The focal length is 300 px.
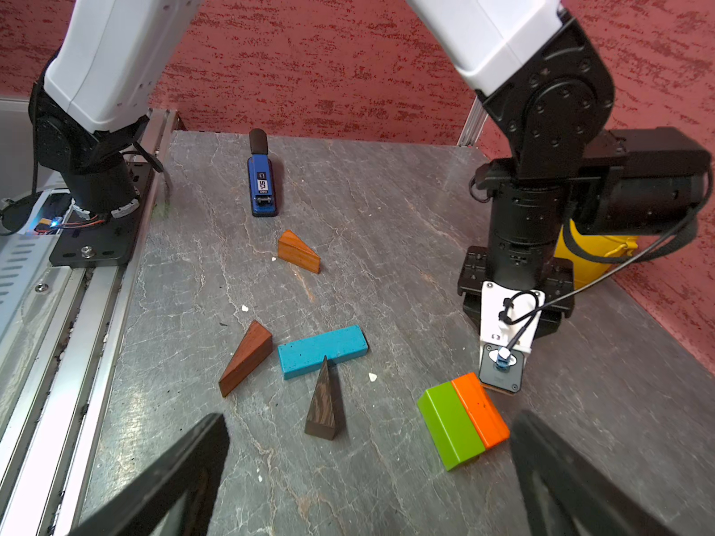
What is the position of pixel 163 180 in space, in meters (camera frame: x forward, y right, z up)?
(0.467, -0.297, 0.126)

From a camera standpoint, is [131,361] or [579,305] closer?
[131,361]

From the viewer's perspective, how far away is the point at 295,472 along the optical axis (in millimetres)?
252

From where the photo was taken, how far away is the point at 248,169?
49.1 centimetres

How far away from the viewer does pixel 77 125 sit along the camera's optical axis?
0.977 feet

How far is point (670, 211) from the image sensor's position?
0.21 m

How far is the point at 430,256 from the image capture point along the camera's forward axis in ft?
1.52

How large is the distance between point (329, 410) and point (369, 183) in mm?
411

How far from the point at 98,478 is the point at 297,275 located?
0.24m

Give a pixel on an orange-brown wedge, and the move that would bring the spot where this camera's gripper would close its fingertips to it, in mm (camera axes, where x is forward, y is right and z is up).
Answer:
(298, 253), offset (290, -78, 67)

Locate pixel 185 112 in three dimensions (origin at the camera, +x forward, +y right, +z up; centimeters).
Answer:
(63.0, -35.7, 30.2)

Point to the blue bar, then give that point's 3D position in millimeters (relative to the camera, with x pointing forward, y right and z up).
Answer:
(321, 350), at (312, -36, -79)

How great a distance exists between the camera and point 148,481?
0.07 meters

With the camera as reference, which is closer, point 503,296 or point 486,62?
point 486,62

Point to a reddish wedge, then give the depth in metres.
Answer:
(246,360), 0.278 metres

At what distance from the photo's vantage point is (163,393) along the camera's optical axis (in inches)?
10.77

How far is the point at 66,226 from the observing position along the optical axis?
1.176ft

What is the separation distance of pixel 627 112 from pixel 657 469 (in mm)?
498

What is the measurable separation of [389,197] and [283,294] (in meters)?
0.28

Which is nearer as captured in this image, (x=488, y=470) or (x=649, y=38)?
(x=488, y=470)
